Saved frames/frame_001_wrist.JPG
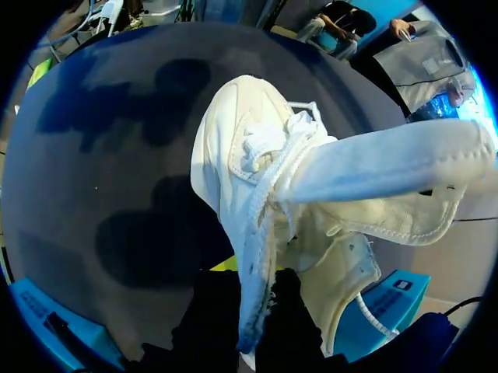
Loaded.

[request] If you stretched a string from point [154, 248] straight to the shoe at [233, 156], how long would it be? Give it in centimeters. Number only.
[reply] 16.1
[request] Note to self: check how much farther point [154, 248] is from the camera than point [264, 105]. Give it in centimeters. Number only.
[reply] 5.7
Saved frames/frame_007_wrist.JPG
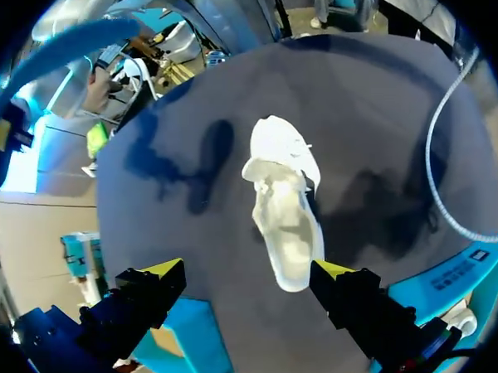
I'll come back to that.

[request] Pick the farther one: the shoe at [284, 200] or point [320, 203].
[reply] point [320, 203]
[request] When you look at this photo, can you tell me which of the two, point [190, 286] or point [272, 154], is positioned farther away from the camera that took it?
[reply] point [190, 286]
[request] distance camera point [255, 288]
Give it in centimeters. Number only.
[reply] 32.1
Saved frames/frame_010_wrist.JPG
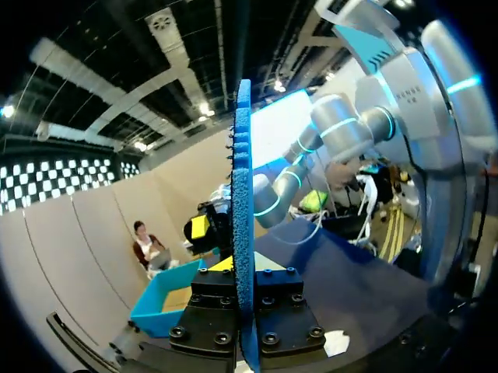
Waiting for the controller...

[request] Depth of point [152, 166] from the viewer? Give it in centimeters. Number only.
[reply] 669.0
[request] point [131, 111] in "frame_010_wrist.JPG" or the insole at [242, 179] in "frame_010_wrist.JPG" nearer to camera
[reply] insole at [242, 179] in "frame_010_wrist.JPG"
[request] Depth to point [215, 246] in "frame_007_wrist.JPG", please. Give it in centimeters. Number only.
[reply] 36.3
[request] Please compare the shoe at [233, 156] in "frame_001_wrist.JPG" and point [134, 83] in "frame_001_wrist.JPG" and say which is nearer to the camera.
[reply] shoe at [233, 156] in "frame_001_wrist.JPG"
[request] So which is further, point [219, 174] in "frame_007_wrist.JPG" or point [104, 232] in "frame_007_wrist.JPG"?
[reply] point [104, 232] in "frame_007_wrist.JPG"
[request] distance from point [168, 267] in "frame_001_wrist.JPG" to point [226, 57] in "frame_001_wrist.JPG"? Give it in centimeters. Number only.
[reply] 34.6
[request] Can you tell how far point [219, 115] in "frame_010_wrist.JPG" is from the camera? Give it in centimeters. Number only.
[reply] 624.8
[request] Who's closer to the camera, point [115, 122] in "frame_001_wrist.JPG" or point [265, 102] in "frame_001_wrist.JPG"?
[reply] point [265, 102] in "frame_001_wrist.JPG"
